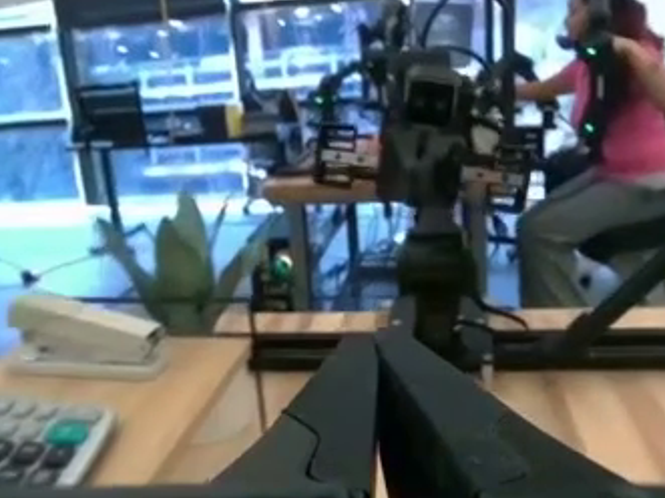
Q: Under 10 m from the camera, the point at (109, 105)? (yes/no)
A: yes
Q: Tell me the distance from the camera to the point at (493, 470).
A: approximately 0.06 m
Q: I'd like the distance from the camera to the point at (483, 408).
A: approximately 0.08 m
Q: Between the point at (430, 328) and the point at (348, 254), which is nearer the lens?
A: the point at (430, 328)
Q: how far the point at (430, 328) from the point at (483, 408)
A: approximately 0.68 m
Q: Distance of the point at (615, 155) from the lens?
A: approximately 2.04 m
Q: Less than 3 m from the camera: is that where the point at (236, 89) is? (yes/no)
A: no
